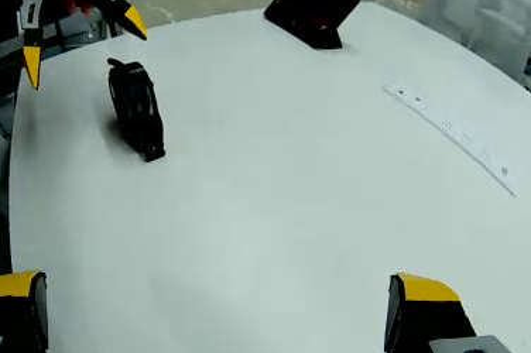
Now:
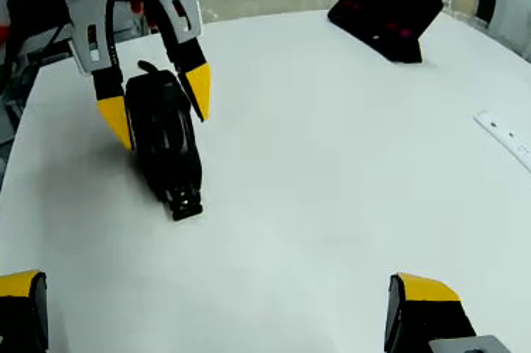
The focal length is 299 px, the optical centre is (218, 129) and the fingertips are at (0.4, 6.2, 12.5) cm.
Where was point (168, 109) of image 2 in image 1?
[140, 85]
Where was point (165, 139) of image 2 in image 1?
[139, 105]
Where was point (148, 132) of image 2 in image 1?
[127, 105]
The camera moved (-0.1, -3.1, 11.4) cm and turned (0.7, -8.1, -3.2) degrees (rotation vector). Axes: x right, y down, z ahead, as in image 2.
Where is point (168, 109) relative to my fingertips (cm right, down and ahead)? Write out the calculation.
Same point in image 1: (140, 85)
Lens distortion: too large to triangulate
Depth by eye ≈ 21.2 cm
Right of the camera = (x − centre x) × depth / focal length = (168 − 218) × 21.2 / 299 = -3.5 cm
Down from the camera = (y − centre y) × depth / focal length = (109 − 129) × 21.2 / 299 = -1.4 cm
Offset = (right, down, depth) − fingertips = (-3.5, -1.4, 21.2) − (0.4, 6.2, 12.5) = (-3.9, -7.6, 8.7) cm
If I closed now, would that point be between the fingertips? no
